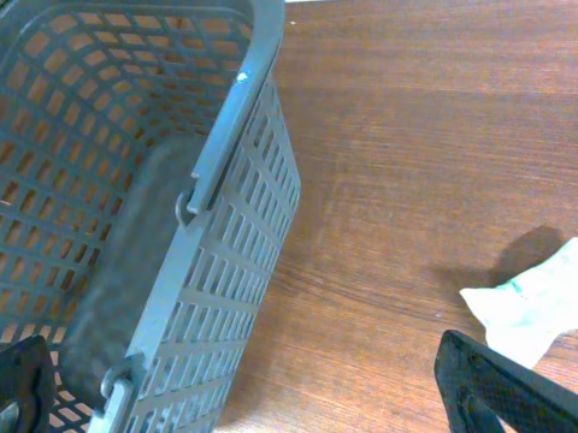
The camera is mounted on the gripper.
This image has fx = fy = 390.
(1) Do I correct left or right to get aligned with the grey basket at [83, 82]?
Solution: Left
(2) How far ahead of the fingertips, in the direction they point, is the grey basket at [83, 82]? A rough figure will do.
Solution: 0.37 m
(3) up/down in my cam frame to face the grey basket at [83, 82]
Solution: Up
